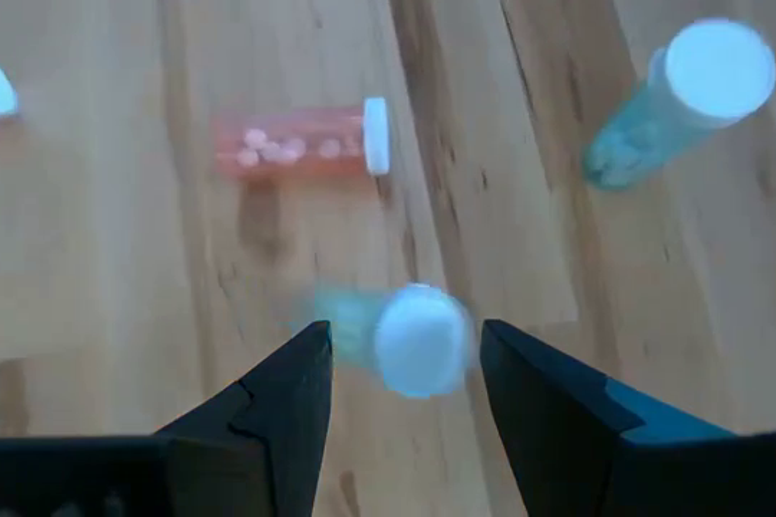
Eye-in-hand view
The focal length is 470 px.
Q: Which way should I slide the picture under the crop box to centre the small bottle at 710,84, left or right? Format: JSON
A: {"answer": "left"}
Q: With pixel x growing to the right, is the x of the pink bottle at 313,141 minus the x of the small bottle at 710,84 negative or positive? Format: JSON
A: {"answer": "negative"}
